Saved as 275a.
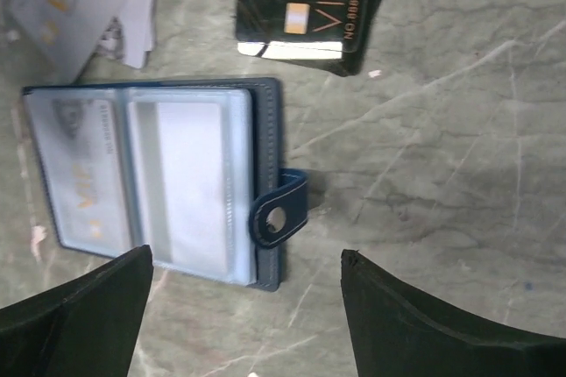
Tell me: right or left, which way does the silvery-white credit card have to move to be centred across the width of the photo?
right
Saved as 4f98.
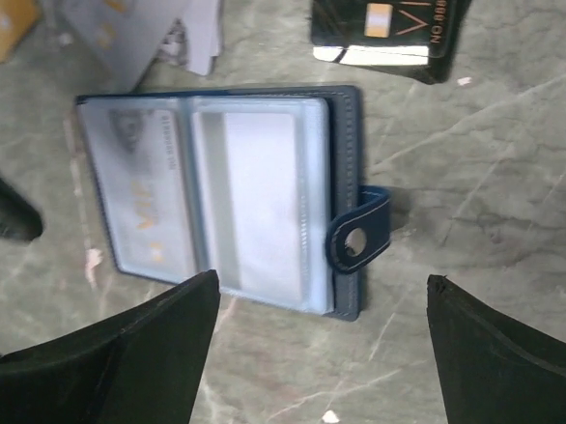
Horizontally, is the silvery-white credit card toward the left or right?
left
